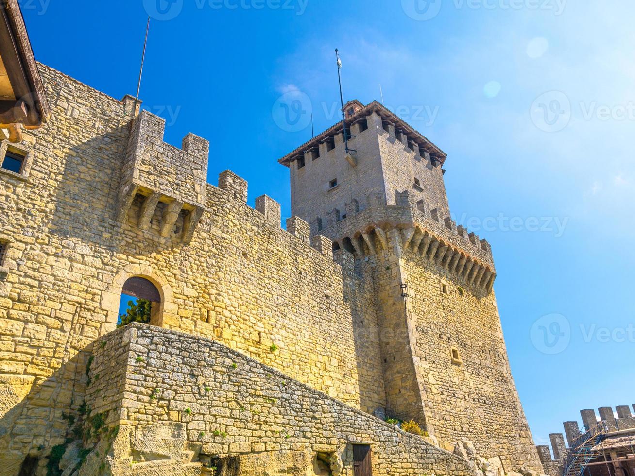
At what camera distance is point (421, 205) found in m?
19.4

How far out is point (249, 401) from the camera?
8324mm

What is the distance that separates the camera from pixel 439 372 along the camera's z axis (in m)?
15.7

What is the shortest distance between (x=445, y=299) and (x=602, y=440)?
41.0 feet

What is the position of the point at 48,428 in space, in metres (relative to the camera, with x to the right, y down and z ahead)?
(-4.12, 2.92, 7.56)

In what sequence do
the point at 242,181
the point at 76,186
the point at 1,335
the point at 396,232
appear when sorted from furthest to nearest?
the point at 396,232 > the point at 242,181 > the point at 76,186 > the point at 1,335

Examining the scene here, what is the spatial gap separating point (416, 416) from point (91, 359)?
31.1ft

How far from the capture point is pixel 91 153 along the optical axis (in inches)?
395

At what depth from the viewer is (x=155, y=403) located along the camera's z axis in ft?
23.6

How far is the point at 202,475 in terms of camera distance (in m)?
7.26

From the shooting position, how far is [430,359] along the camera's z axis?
1572 cm

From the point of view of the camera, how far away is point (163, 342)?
7.69 m

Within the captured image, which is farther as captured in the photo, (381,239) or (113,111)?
(381,239)

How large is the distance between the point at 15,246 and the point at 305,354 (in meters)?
7.39

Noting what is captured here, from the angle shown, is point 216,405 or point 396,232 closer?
point 216,405

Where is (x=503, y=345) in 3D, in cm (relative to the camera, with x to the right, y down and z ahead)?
(778, 449, 2016)

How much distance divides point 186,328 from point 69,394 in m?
2.53

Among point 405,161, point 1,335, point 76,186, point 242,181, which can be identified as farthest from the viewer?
point 405,161

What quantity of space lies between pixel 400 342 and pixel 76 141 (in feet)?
35.5

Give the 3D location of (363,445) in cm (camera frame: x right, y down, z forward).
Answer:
(93, 422, 987)

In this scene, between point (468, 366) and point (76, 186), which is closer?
point (76, 186)

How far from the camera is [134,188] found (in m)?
9.79

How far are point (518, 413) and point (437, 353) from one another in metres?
5.17
